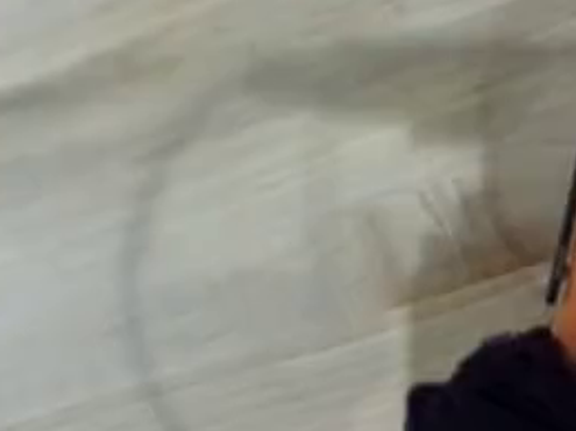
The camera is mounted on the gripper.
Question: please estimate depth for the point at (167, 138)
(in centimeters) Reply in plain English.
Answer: The z-distance from the camera to the point at (167, 138) is 35.4 cm.

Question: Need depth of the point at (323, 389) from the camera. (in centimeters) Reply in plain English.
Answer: The depth of the point at (323, 389) is 34.9 cm.

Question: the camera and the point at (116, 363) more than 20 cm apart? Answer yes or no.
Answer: Yes.

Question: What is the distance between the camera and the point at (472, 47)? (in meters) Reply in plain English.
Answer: The point at (472, 47) has a depth from the camera of 0.330 m.

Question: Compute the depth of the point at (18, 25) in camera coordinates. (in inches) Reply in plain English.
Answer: The point at (18, 25) appears at a camera distance of 14.2 in.

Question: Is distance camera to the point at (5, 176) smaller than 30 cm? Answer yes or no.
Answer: No.

